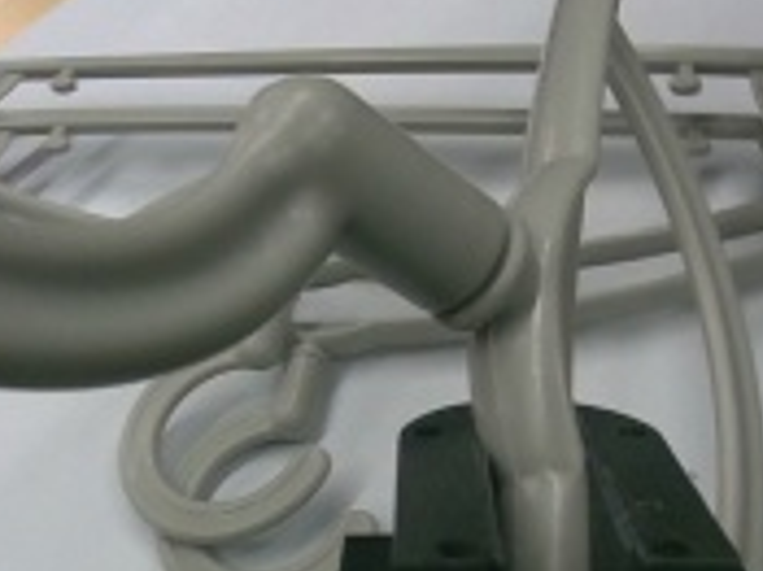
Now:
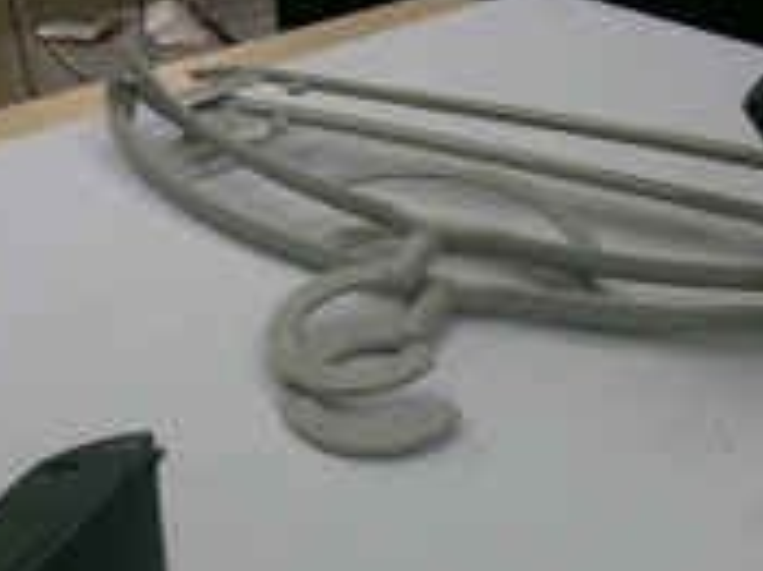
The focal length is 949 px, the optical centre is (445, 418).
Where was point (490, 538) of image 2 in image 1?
out of view
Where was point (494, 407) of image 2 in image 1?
hidden
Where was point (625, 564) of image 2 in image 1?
out of view
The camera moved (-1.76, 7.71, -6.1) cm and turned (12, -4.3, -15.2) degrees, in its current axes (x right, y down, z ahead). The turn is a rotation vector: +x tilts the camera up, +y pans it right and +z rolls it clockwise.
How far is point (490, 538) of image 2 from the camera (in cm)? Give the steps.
Match in image 1: out of view, so can't triangulate
Depth by eye ≈ 26.8 cm
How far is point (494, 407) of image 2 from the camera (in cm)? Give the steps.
Match in image 1: hidden, so can't triangulate
Depth by eye ≈ 31.4 cm
